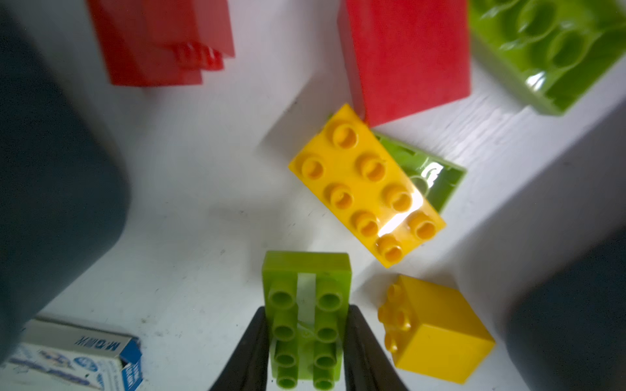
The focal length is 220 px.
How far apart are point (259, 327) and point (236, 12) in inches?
4.58

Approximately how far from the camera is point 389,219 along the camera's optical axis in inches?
3.62

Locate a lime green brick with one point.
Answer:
(306, 270)

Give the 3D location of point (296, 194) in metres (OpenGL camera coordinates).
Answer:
(-0.006, -0.001, -0.117)

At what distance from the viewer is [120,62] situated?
8.5cm

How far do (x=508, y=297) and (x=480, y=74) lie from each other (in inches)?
4.86

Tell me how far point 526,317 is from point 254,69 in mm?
187

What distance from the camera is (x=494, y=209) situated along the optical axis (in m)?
0.11

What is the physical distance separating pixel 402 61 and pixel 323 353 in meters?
0.10

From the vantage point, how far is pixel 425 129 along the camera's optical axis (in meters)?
0.10

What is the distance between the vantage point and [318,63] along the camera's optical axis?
0.10 m

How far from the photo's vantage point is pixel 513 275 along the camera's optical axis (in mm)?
127

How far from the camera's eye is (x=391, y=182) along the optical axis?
0.09 m

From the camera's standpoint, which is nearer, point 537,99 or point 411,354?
point 537,99

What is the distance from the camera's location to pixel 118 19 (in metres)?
0.08

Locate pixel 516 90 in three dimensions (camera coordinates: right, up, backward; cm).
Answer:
(8.4, 3.9, -8.9)

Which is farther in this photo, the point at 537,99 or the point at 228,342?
the point at 228,342

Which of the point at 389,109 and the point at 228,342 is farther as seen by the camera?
the point at 228,342
